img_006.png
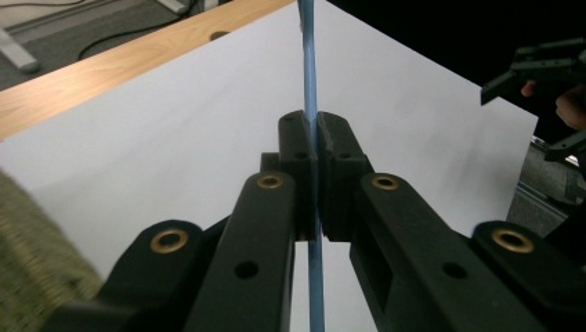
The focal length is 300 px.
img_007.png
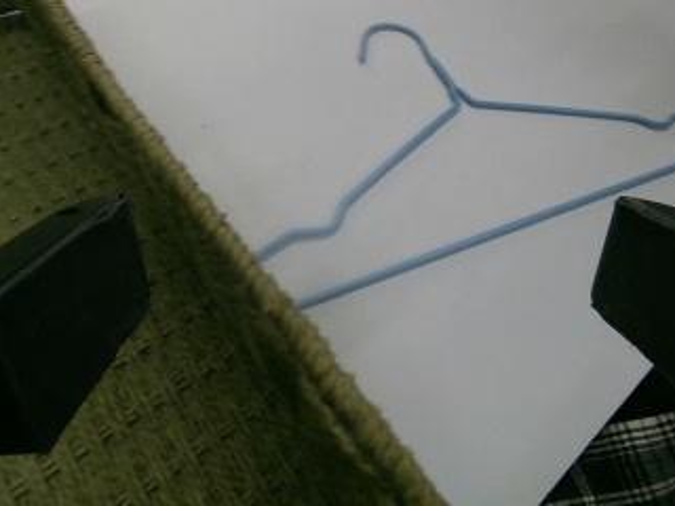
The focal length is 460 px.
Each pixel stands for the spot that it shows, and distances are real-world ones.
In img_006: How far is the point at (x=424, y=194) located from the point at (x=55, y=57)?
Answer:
About 172.0cm apart.
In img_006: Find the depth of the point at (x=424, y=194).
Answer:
I'd say 38.5cm.
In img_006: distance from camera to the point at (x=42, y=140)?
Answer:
Roughly 33.1cm from the viewpoint.
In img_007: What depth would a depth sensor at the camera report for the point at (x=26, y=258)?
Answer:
Estimated at 6.3cm.
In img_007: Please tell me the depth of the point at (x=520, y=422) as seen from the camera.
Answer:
Looks like 21.2cm.
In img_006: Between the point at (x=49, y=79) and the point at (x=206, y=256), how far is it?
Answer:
It comes to 49.3cm.
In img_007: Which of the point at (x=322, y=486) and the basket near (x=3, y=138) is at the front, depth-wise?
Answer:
The point at (x=322, y=486).
